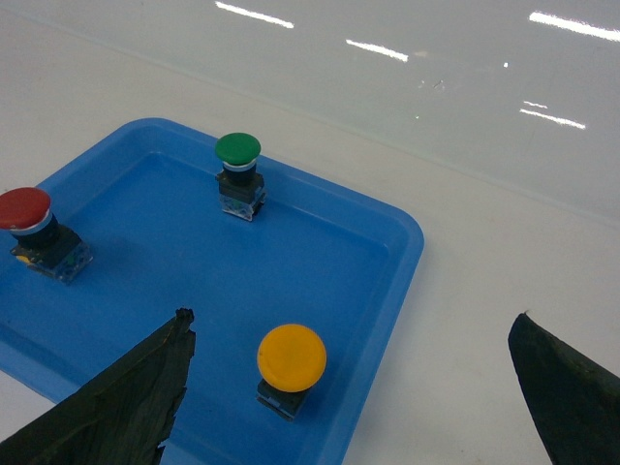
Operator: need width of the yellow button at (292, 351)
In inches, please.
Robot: 1.5
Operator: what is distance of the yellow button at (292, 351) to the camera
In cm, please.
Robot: 21.7
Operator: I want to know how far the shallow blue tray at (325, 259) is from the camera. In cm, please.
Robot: 35.1
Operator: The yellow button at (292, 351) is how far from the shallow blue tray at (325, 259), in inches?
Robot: 5.7
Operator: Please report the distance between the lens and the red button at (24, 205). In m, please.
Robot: 0.263
